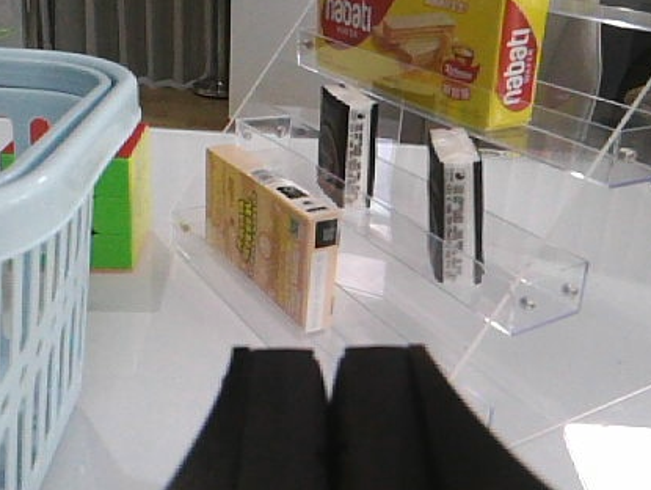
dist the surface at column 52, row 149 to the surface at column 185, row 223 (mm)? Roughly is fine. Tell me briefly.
Looks like 364 millimeters.

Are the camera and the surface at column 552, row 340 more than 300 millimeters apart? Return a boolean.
true

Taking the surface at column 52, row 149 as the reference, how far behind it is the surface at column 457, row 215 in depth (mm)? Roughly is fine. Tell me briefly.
Approximately 143 millimeters.

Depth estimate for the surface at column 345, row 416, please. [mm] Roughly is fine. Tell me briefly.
Around 98 millimeters.

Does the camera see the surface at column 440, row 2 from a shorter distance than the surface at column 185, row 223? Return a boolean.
true

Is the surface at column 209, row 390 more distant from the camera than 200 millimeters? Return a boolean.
true

